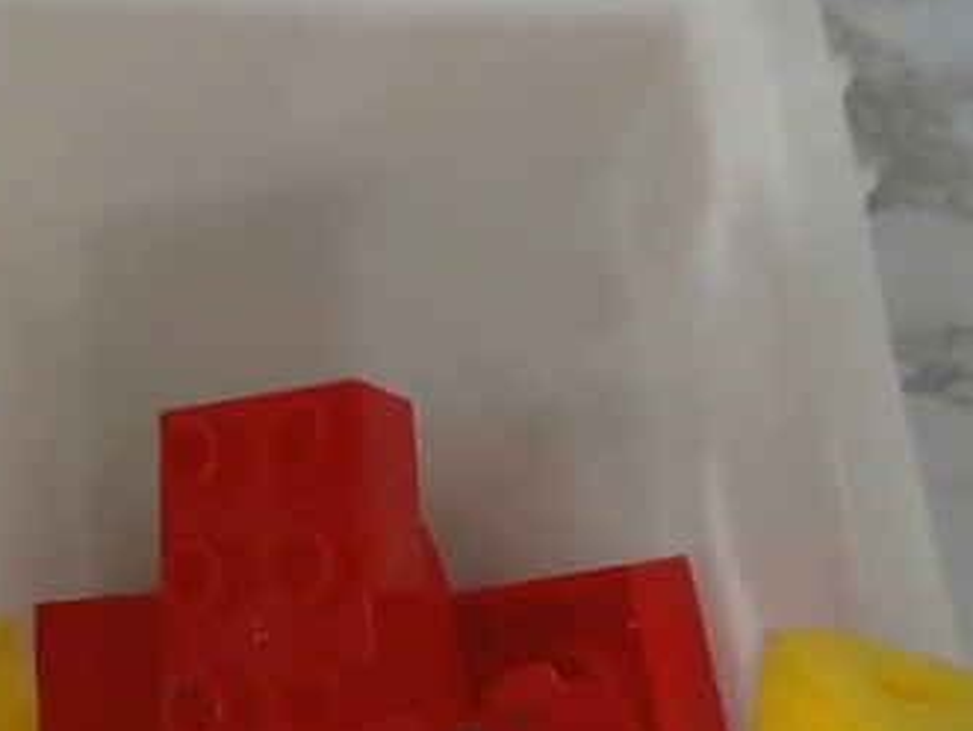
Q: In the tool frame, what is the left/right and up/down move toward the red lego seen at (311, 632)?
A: Left: 10 mm, then down: 32 mm
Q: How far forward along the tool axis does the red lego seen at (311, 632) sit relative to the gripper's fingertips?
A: 40 mm
